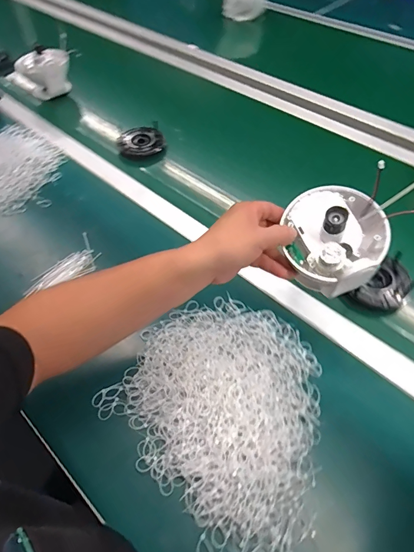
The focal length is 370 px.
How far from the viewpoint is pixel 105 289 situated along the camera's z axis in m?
0.400

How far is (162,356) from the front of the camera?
19.29 inches

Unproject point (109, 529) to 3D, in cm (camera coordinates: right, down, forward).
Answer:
(-10.1, 26.3, 39.9)

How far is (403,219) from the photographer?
92.5 centimetres

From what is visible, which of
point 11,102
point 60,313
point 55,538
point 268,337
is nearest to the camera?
point 55,538

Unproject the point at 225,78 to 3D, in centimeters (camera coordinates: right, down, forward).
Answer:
(5.4, -57.3, 106.3)

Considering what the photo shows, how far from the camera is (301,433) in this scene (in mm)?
445

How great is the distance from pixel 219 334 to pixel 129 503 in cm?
21.6

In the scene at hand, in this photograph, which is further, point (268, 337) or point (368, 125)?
point (368, 125)

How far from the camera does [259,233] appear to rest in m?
0.398

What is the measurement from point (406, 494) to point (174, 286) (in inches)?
13.78

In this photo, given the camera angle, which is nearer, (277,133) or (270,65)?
(277,133)

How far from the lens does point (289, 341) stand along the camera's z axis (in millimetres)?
514

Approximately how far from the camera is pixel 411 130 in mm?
882

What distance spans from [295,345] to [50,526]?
13.34 inches

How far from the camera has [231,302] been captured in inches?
21.86

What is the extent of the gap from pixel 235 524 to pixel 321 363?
212 millimetres

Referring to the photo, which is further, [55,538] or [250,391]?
[250,391]

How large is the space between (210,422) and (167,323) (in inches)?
5.84

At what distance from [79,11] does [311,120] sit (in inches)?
36.72

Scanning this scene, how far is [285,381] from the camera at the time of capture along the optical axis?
0.476 m

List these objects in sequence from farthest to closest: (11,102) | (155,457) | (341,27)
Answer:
(341,27) → (11,102) → (155,457)

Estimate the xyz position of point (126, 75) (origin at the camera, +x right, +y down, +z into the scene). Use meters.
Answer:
(-0.222, -0.551, 1.001)
